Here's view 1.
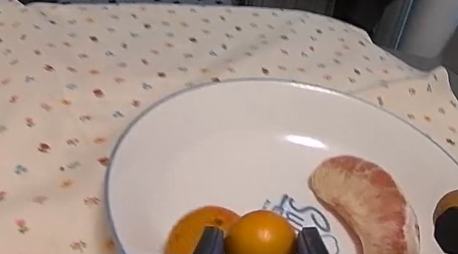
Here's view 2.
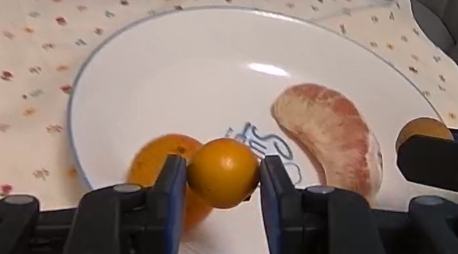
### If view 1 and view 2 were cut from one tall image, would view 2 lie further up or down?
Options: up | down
down

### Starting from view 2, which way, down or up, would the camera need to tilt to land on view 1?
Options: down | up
up

